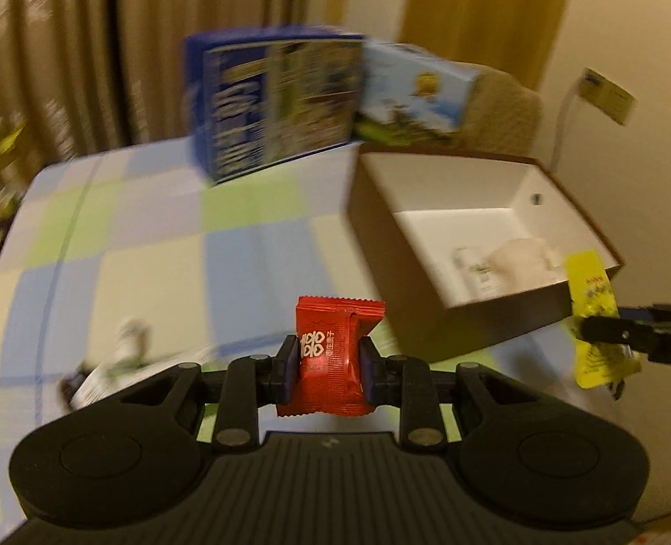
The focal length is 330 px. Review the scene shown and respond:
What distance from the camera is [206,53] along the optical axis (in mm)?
312

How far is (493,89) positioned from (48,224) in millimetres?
974

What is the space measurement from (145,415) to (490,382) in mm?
93

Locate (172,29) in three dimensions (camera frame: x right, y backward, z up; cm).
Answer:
(-66.7, -94.7, 99.5)

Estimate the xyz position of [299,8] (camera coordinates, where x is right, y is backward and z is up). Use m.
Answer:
(-0.142, -1.015, 1.073)

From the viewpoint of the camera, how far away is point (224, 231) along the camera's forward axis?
1.368 feet

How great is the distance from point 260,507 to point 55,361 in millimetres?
367

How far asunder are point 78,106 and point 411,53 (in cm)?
140.6

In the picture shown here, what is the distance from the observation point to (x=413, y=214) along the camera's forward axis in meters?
0.495

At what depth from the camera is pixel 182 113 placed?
1262 mm

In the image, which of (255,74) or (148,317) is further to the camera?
(255,74)

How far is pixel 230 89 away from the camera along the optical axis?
371mm

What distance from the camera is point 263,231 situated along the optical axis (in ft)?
1.401

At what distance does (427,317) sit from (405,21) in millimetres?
611

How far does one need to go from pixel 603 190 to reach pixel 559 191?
1.321 ft

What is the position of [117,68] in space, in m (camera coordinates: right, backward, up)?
(-0.937, -0.974, 0.873)

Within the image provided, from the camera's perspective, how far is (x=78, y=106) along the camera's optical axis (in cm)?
97.0

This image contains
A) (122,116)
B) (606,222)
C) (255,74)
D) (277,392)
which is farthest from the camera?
(122,116)

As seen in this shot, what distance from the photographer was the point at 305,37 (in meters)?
0.380

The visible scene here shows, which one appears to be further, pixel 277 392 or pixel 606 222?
pixel 606 222

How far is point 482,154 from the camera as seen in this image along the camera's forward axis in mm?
440

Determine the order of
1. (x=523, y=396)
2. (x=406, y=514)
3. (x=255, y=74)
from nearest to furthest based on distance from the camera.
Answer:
(x=406, y=514)
(x=523, y=396)
(x=255, y=74)

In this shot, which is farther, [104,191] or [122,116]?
[122,116]
